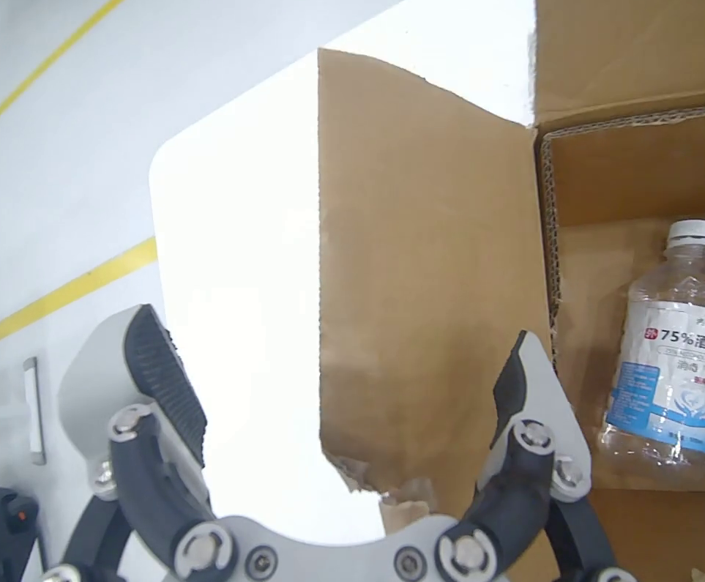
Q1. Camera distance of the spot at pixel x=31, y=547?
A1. 1.212 m

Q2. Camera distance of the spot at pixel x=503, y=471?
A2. 0.076 m

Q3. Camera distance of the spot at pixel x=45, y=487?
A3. 1.330 m

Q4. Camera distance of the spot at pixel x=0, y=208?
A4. 1.811 m

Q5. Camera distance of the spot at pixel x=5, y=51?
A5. 2.122 m

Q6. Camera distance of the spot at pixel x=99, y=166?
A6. 1.551 m

